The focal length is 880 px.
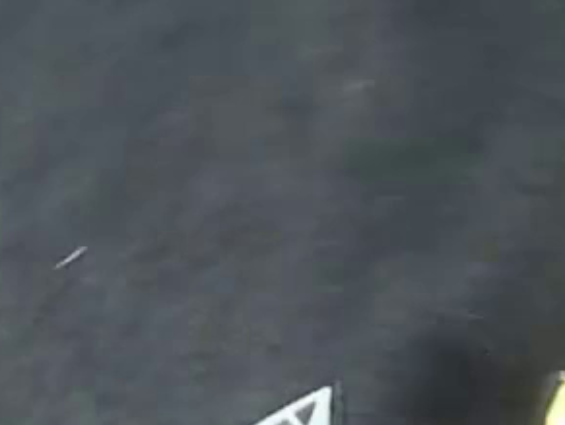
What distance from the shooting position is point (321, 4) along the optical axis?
0.500ft

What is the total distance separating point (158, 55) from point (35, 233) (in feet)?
0.124

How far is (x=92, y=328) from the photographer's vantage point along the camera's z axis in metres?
0.159

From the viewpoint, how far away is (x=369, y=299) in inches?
5.91

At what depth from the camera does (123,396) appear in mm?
158

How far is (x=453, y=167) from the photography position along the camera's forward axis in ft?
0.485

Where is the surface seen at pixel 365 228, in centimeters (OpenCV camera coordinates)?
(1.4, 0.3, 15.0)

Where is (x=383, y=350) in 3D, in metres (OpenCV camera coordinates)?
(0.017, 0.024, 0.150)

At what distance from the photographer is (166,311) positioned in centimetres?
15.7

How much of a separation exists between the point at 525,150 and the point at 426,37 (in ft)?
0.083

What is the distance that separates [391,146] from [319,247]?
2.1cm

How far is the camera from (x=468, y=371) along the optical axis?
147mm

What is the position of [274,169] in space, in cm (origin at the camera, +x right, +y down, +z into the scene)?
(-0.1, -0.7, 15.3)

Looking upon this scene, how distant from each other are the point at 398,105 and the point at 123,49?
4.8cm

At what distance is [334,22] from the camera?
5.98 inches

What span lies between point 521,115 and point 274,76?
0.042m

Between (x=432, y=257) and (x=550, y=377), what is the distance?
29 mm

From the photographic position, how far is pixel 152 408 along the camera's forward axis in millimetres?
157
